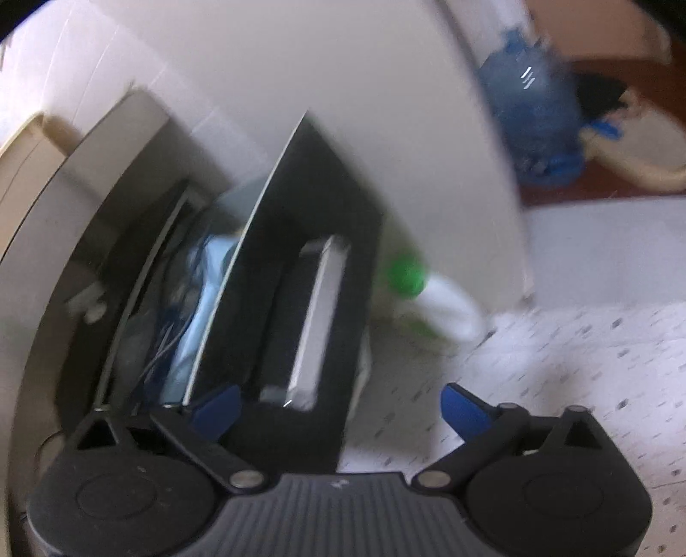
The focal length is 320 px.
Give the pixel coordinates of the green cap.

(407, 274)

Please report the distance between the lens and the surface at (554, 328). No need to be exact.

569 mm

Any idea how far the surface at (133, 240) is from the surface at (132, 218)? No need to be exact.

164 mm

